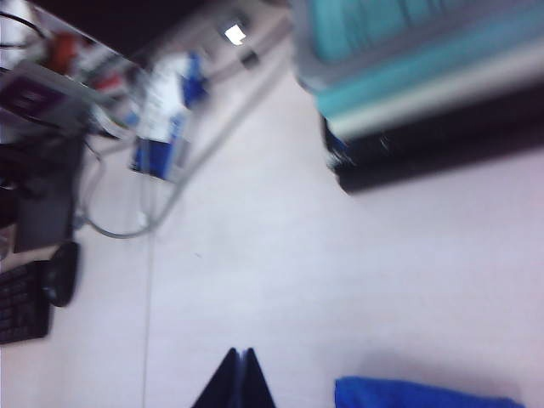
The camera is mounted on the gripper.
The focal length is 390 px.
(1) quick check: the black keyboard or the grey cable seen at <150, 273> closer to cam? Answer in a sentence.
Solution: The grey cable is in front.
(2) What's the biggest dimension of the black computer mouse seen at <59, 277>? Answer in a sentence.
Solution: I'd say 10.6 cm.
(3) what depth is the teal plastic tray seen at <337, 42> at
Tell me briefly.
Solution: 32.3 cm from the camera.
